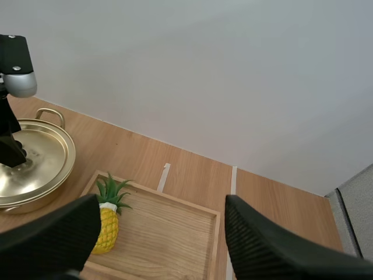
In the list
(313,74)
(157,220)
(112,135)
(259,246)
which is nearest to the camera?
(259,246)

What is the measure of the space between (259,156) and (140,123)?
0.960ft

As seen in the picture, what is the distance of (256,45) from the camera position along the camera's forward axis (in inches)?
14.22

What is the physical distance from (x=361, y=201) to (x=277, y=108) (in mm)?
297

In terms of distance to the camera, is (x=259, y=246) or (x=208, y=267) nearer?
(x=259, y=246)

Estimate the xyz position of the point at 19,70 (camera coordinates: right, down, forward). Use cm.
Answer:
(-17.9, -7.6, 23.7)

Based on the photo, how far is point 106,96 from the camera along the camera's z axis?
499 mm

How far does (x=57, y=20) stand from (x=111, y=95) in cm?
16.2

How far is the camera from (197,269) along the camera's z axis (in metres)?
0.384

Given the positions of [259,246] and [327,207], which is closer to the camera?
[259,246]

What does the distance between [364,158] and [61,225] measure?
22.97 inches

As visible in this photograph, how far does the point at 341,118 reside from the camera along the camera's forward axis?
422mm

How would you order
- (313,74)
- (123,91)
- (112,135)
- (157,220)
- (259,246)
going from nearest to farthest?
(259,246) → (313,74) → (157,220) → (123,91) → (112,135)

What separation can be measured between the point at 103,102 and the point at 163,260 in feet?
1.160

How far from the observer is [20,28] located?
422 millimetres

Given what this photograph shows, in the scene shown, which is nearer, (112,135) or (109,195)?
(109,195)

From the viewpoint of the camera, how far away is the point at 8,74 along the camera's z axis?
23.1cm

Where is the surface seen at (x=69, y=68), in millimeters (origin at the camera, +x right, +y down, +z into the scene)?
(-245, -154, 464)

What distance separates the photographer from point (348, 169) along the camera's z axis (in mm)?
512

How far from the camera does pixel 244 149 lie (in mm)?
529

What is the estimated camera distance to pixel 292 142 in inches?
19.07

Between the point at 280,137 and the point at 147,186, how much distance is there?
0.300 meters

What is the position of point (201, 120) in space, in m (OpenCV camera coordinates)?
(0.030, -0.047, 0.491)
